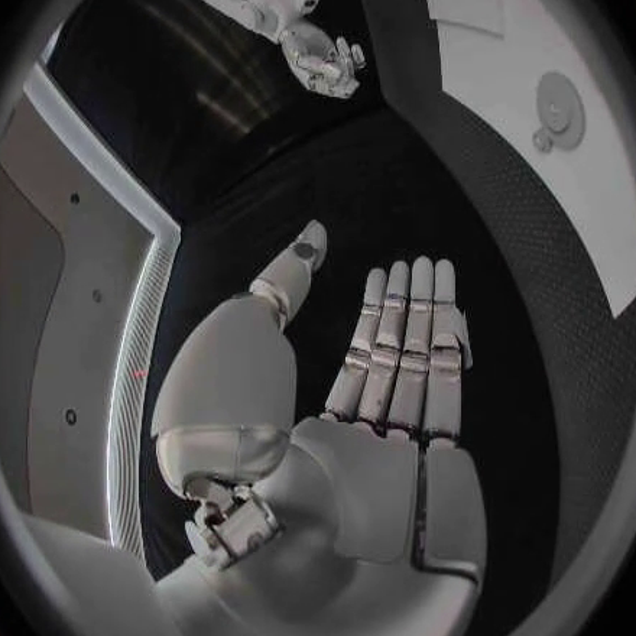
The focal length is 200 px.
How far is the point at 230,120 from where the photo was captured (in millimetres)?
997

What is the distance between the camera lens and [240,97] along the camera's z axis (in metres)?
0.902

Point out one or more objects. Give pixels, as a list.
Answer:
- board [600, 205]

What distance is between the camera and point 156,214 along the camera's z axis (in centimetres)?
112.2

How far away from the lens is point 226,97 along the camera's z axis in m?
0.863

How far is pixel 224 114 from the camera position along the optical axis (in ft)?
3.117

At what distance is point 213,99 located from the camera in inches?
32.87

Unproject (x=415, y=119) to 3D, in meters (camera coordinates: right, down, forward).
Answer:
(0.251, -0.399, 0.362)

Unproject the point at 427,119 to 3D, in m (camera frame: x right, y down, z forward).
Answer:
(0.255, -0.361, 0.320)

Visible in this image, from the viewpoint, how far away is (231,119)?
3.261 feet

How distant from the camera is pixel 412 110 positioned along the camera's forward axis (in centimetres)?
35.3
